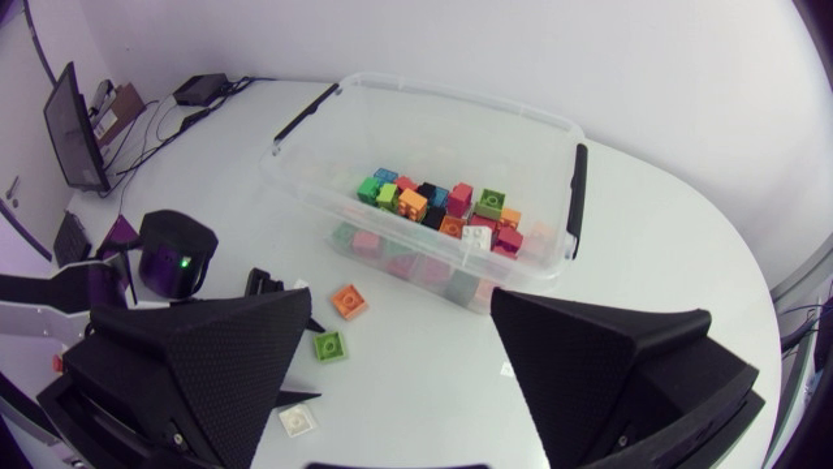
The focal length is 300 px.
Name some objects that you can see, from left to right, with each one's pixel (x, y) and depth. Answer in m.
- green toy block: [328, 345]; 0.313 m
- green toy block: [342, 236]; 0.326 m
- orange toy block: [348, 300]; 0.343 m
- red toy block: [366, 244]; 0.305 m
- green toy block: [367, 193]; 0.408 m
- green toy block: [387, 198]; 0.399 m
- orange toy block: [411, 205]; 0.364 m
- blue toy block: [439, 199]; 0.398 m
- clear plastic storage box: [444, 137]; 0.347 m
- orange toy block: [452, 226]; 0.380 m
- red toy block: [458, 201]; 0.362 m
- green toy block: [490, 205]; 0.357 m
- red toy block: [508, 239]; 0.349 m
- orange toy block: [509, 218]; 0.364 m

